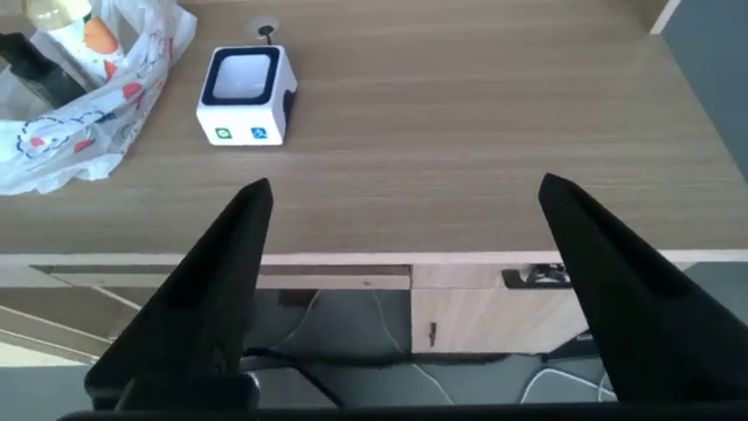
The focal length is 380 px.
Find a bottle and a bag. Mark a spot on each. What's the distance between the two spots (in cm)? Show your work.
Bottle: pixel (40, 74), depth ≈ 43.2 cm
Bag: pixel (63, 144), depth ≈ 45.0 cm
Gap in the image plane ≈ 7.8 cm
Depth gap = 45.0 - 43.2 = 1.8 cm
Straight-line distance = sqrt(gap in the image plane^2 + depth gap^2) = sqrt(7.8^2 + 1.8^2) = 8.0 cm
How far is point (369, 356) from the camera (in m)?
1.026
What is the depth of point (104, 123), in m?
0.470
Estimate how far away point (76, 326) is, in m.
0.902
